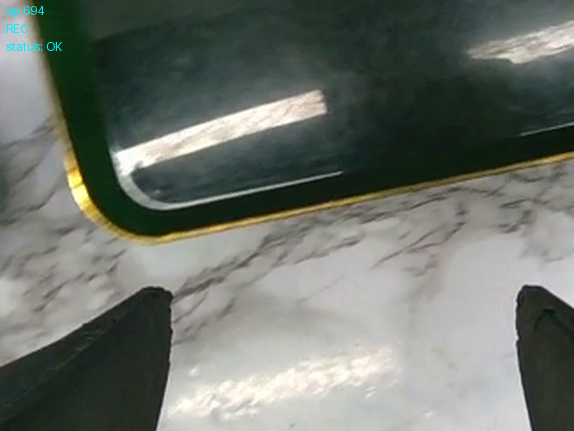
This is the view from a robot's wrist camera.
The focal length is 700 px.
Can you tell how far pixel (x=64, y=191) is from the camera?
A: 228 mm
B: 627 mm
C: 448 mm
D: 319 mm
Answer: D
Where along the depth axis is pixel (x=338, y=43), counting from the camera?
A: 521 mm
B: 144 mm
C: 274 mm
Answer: C
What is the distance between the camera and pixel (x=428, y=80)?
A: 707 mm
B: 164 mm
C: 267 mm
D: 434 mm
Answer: C
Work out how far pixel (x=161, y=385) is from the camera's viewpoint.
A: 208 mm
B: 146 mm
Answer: B
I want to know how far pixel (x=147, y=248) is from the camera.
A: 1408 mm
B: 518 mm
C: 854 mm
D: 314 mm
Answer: D
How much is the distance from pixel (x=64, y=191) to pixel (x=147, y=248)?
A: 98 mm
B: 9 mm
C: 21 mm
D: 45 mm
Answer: D
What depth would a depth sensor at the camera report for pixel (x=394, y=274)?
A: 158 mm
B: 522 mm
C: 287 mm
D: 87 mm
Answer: C
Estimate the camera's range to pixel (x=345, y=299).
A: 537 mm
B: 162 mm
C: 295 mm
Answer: C
